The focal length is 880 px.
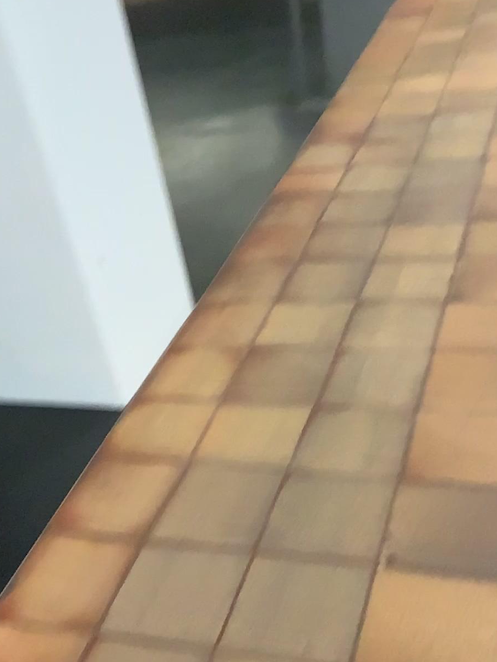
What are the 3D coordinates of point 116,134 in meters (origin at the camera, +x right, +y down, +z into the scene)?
(-0.33, -0.49, 2.22)

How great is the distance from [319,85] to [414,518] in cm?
308

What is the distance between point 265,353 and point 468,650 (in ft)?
3.56

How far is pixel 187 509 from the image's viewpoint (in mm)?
1908

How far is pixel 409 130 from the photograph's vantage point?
3.63 m

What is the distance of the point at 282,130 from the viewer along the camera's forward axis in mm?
3930

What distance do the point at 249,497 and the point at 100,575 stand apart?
0.36m

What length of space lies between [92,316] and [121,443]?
1.05 feet

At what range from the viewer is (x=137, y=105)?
7.66 feet

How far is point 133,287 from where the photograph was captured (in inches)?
92.3

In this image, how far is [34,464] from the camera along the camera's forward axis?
7.06 ft

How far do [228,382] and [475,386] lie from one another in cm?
63

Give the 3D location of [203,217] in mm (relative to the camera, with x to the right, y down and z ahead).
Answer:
(-164, -414, 3248)

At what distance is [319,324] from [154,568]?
0.94 metres

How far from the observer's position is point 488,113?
3.66m

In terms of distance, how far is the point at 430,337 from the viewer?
2317 mm

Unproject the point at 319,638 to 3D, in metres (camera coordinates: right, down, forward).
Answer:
(0.13, 0.55, 1.55)

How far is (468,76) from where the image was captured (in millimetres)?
4096
